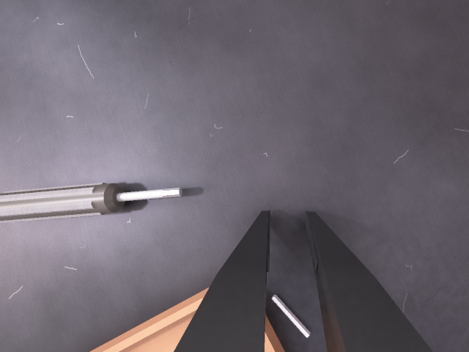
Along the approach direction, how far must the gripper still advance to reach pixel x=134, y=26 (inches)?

2.8 inches

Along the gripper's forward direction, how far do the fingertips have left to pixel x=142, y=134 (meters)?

0.033 meters

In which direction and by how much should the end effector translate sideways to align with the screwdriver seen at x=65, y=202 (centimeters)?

13.0 centimeters to the left

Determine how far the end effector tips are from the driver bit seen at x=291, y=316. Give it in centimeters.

6.0 centimeters

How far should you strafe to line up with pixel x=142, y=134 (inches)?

3.8 inches to the left

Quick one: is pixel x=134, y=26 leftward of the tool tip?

yes

